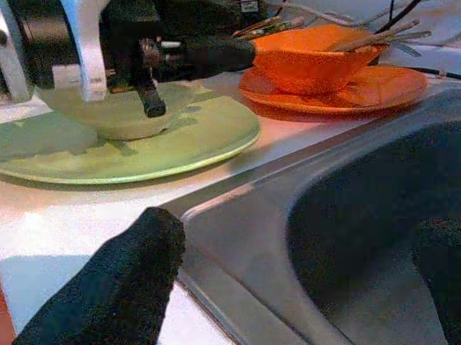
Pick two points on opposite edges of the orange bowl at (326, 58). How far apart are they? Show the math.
True size: about 13.1 cm
Opposite edges: (259, 68), (381, 51)
Size in pixels = sqrt((381 - 259)^2 + (68 - 51)^2) = 123 px
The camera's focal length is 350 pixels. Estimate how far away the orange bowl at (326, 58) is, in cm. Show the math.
Distance = focal length * true size / size in pixels = 350 * 13.1 / 123 = 37.3 cm
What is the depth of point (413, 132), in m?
0.336
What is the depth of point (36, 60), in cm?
18.1
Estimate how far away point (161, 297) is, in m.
0.083
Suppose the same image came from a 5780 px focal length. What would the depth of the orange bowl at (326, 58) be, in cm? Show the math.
Distance = focal length * true size / size in pixels = 5780 * 13.1 / 123 = 615.6 cm
